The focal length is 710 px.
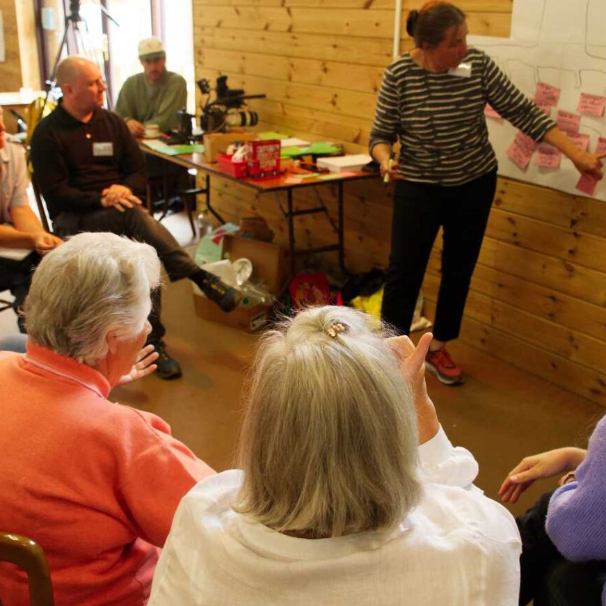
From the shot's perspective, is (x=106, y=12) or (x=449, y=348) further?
(x=106, y=12)

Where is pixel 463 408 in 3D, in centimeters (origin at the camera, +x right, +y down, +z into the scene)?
(64, 42, 287)

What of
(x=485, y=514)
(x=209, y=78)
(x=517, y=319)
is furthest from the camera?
(x=209, y=78)

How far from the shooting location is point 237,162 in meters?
3.40

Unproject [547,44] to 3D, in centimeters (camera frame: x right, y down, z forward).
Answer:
(93, -98, 271)

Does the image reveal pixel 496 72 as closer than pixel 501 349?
Yes

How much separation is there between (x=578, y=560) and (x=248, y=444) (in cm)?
70

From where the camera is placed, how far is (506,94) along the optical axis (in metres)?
2.69

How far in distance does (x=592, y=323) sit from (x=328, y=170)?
4.69ft

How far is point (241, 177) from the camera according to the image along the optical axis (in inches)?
135

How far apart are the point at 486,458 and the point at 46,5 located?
24.6 ft

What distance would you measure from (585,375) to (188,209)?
116 inches

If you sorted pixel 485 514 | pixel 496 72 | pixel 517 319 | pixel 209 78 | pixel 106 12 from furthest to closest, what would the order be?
pixel 106 12 → pixel 209 78 → pixel 517 319 → pixel 496 72 → pixel 485 514

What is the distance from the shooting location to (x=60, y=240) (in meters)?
2.89

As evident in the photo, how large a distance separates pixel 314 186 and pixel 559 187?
162 centimetres

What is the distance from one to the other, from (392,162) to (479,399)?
1.03m

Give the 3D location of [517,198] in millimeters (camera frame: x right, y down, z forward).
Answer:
(904, -440, 3010)

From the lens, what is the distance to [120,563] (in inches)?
48.1

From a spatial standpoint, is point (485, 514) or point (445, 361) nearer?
point (485, 514)

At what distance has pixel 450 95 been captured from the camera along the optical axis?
2660mm

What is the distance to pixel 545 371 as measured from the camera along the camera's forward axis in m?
3.08

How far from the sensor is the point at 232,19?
14.5 ft

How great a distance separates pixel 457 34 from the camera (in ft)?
8.16
